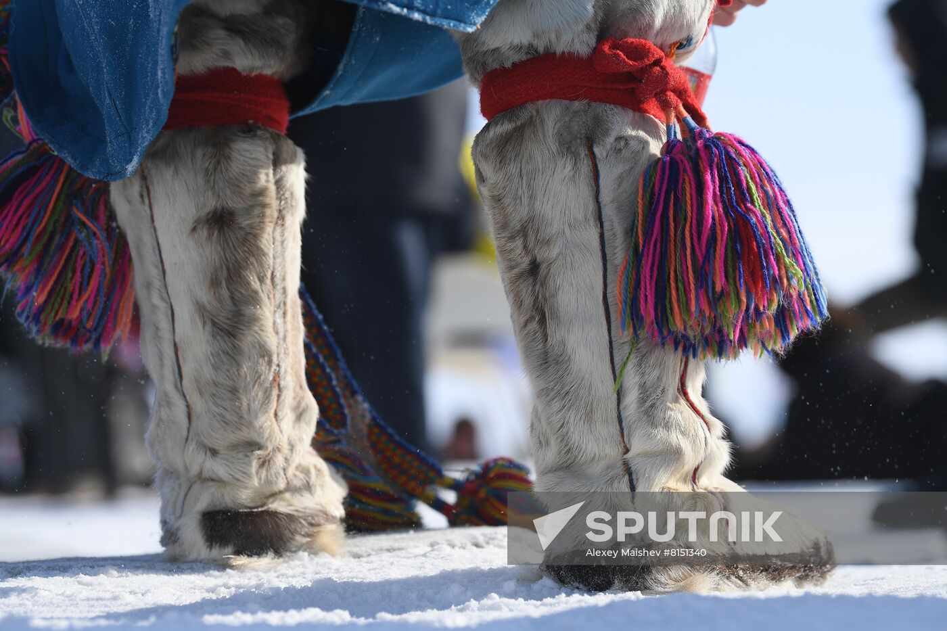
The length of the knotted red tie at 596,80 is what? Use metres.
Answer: about 0.19 metres
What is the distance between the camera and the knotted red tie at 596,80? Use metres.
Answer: about 1.33 metres
